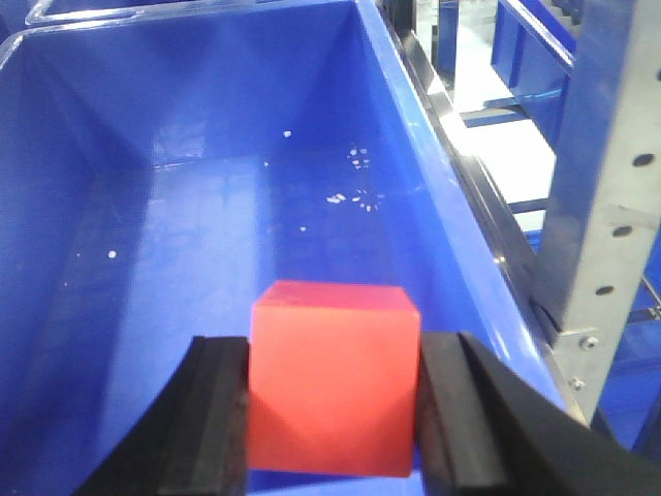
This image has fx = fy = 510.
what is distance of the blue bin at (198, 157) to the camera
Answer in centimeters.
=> 59.8 centimeters
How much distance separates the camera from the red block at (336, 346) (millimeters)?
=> 101 millimeters
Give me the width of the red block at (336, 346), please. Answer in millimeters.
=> 33 millimeters
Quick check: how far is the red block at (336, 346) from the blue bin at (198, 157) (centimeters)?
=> 53.2 centimeters
